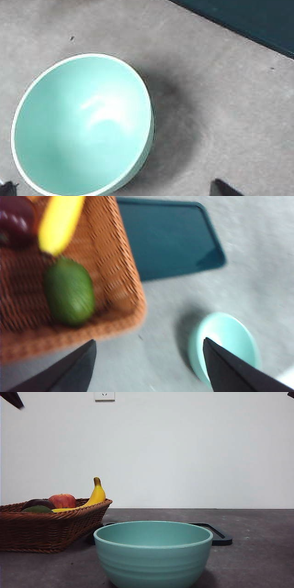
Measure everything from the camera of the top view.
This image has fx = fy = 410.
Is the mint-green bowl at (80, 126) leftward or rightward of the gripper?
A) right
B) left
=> B
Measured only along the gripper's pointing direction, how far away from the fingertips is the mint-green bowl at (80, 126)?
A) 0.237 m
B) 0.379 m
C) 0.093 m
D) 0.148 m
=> A
